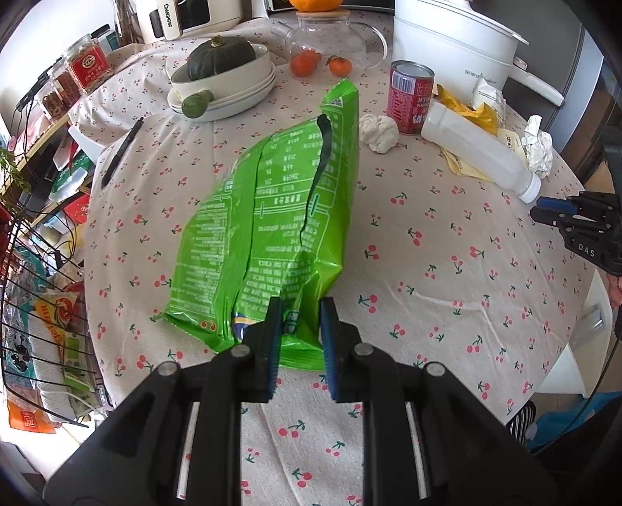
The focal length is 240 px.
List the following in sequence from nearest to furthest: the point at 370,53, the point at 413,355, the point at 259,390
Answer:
1. the point at 259,390
2. the point at 413,355
3. the point at 370,53

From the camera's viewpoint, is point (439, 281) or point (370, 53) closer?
point (439, 281)

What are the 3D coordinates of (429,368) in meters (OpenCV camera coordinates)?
(0.043, 0.041, 0.063)

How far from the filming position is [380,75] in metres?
0.320

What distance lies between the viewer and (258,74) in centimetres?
25.0

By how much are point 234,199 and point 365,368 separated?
119mm

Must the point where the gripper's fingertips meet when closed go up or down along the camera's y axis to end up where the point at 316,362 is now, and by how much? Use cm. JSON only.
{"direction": "down", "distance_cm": 3.0}

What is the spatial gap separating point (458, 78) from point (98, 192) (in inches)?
21.46

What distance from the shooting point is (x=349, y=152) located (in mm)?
111

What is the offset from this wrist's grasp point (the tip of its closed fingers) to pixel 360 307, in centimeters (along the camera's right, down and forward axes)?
(4.3, 1.1, 3.5)

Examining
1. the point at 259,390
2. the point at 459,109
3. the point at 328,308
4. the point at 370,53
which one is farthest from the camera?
the point at 370,53

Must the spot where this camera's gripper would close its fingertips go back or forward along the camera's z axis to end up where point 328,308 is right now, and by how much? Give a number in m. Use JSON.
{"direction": "back", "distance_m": 0.027}

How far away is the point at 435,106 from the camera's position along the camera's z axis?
202mm

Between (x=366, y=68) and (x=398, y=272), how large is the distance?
0.380m

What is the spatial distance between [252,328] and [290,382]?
77mm

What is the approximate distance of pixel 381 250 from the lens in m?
0.185

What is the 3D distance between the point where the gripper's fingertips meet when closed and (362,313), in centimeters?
5.8

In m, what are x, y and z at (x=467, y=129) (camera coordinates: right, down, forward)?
(0.180, -0.124, 0.189)

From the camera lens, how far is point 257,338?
8.5cm

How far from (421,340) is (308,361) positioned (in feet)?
0.296

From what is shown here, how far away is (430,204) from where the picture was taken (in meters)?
0.203

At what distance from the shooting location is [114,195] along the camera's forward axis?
0.767 ft

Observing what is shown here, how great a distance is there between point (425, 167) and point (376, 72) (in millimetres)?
243

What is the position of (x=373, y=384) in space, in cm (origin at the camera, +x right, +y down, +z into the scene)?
(2.2, 4.2, 6.0)

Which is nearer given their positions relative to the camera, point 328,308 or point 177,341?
point 328,308

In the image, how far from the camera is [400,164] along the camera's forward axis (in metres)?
0.228

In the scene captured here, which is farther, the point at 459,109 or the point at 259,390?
the point at 459,109
